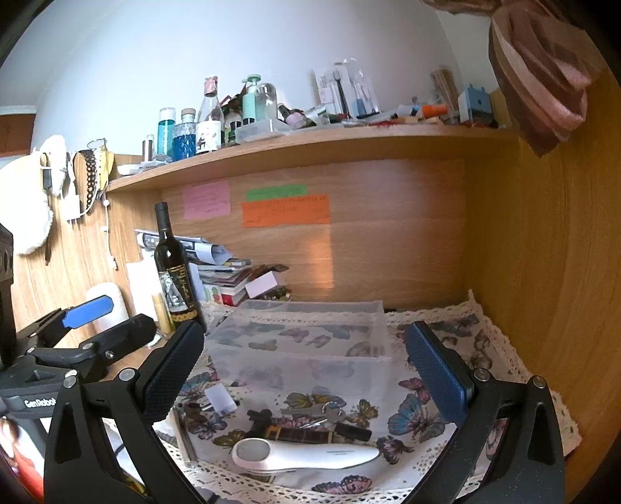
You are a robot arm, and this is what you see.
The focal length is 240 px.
> Hey, which is nearer the camera, the spot at [500, 316] or the spot at [129, 137]? Use a full sentence.
From the camera's viewpoint, the closer of the spot at [500, 316] and the spot at [129, 137] is the spot at [500, 316].
> Along the viewing direction, how far away is the spot at [387, 192]? I need it in metres. Use a full sentence.
Seen from the camera, the spot at [387, 192] lies at a depth of 0.47 m.
> What's the length of the vector from the spot at [224, 254] to the spot at [420, 308]? I need it in metres. Use a full sentence.
A string stretched from the spot at [224, 254] to the spot at [420, 308] would measure 0.48 m.
